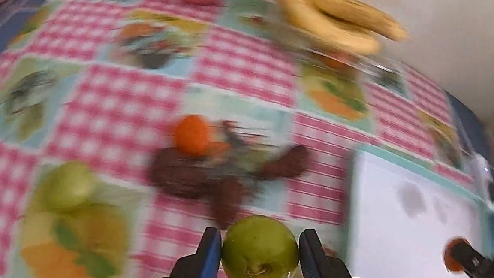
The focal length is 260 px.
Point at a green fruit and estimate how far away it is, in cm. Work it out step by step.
Location: (258, 249)
Endpoints: (223, 243), (296, 267)
Apparent span = √((296 − 223)² + (267 − 243)²) = 77 px
True span ≈ 3.3 cm
Distance = focal length × true span ÷ apparent span = 260 × 3.3 ÷ 77 = 11.1 cm
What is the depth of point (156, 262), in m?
0.192
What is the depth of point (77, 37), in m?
0.249
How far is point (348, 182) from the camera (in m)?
0.263
